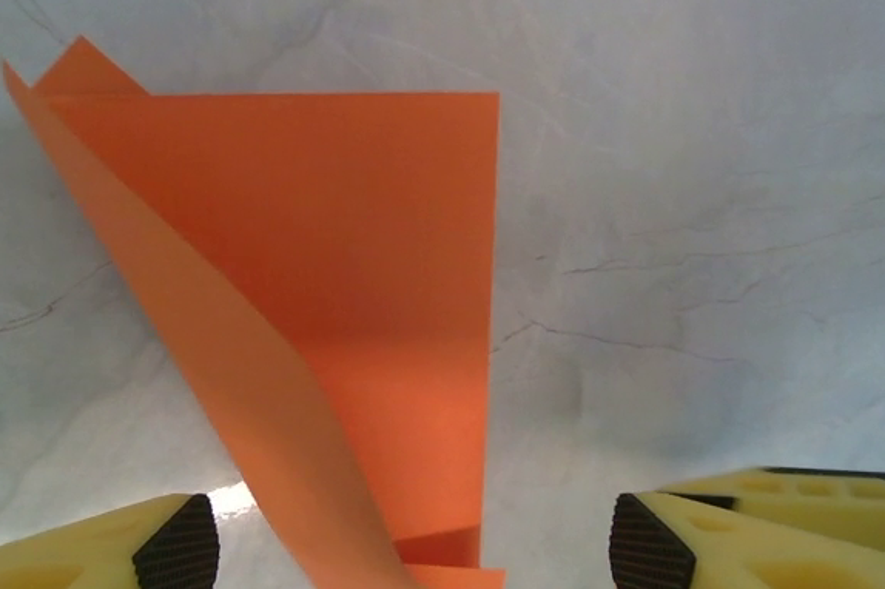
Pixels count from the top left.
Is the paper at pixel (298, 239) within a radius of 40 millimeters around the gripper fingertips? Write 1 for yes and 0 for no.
0
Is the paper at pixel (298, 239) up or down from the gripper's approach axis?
up
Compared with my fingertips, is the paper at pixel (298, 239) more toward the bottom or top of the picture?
top
